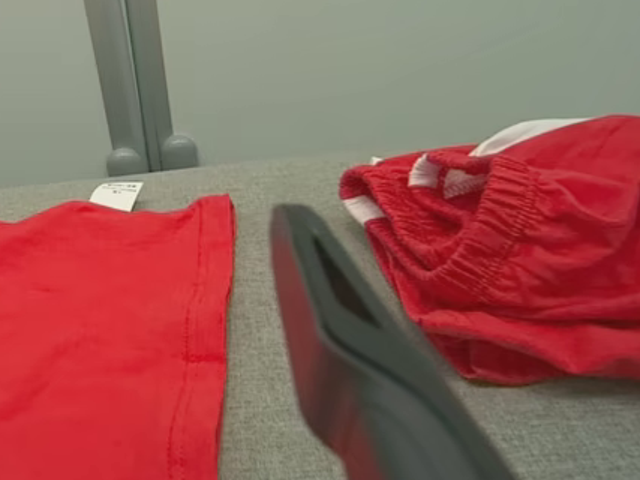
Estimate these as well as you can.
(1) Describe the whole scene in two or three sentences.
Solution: Two fabric items rest on a grey, textured surface, a smooth bright red one on the left and a bunched-up red and white one on the right. A dark gripper finger reaches in from the bottom between them. Behind them is a pale grey-green panel with a grey vertical post on the left.
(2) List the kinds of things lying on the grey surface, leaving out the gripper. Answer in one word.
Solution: Clothes
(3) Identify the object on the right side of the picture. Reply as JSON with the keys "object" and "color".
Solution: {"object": "crumpled garment with an elastic band", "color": "red and white"}
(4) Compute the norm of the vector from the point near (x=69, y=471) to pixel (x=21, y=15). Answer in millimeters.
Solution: around 473 mm
